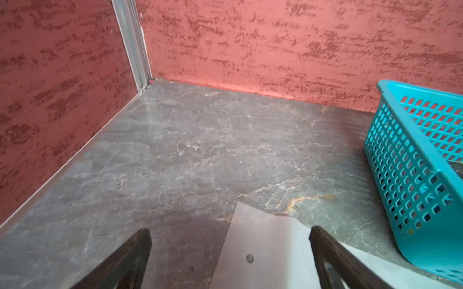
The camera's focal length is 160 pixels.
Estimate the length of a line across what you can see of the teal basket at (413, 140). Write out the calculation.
True size ≈ 24.2 cm
Edges: (413, 85), (413, 264)
Size in pixels = 264 − 85 = 179 px
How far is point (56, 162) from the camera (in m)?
0.265
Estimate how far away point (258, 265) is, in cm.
16.7
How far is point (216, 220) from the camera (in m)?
0.193
